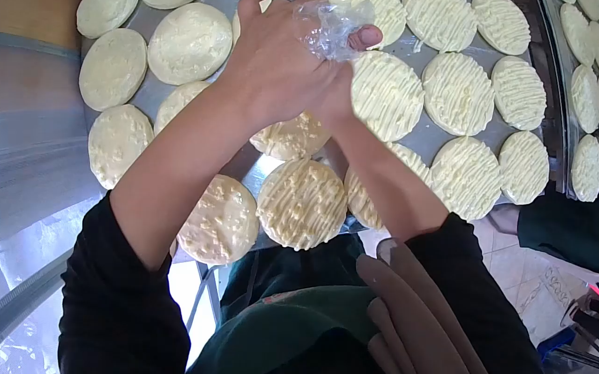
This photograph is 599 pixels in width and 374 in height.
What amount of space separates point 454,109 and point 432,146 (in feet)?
0.260

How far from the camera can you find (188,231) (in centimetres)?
44.5

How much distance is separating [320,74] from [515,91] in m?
0.471

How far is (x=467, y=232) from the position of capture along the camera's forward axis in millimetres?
301

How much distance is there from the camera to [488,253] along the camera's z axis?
3.976ft

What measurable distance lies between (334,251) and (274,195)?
0.774ft

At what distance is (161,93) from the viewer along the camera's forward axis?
1.361ft

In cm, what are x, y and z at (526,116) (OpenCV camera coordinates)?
(43.7, -15.3, 41.3)

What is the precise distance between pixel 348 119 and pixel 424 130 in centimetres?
19.7

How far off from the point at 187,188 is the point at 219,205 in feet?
0.878

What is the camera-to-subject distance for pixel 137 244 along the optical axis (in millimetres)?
175

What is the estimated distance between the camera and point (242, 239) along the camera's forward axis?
448 mm

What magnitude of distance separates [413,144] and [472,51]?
225 millimetres

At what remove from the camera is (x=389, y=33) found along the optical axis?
40.8cm

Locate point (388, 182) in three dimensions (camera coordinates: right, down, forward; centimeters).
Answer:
(10.5, -0.7, 32.8)

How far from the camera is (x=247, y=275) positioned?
0.589 meters

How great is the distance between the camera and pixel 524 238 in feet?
2.570

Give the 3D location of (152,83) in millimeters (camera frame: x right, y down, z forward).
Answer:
(-248, -180, 416)
